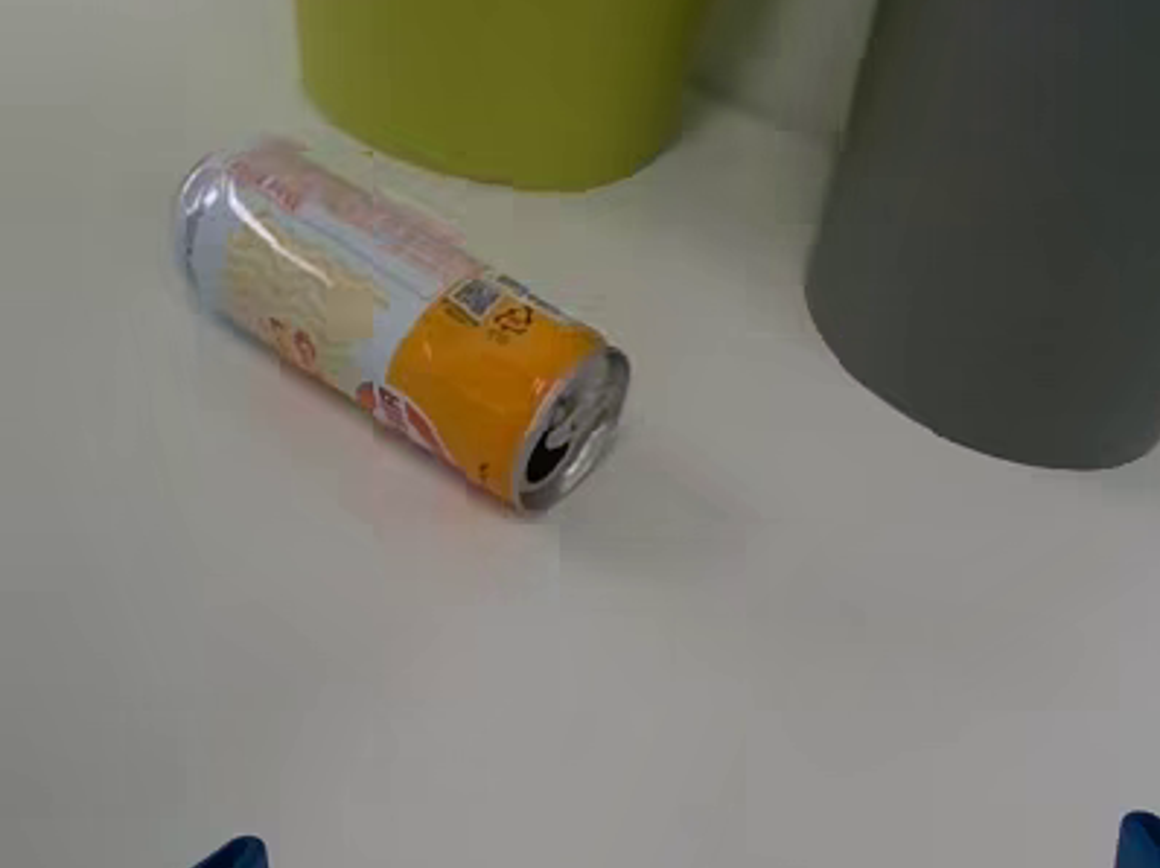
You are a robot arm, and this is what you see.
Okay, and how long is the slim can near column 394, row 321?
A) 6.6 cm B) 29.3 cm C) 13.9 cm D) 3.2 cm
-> C) 13.9 cm
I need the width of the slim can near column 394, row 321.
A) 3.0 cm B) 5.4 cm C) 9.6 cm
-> B) 5.4 cm
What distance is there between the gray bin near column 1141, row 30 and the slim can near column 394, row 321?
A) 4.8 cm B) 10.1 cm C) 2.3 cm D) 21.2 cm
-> D) 21.2 cm
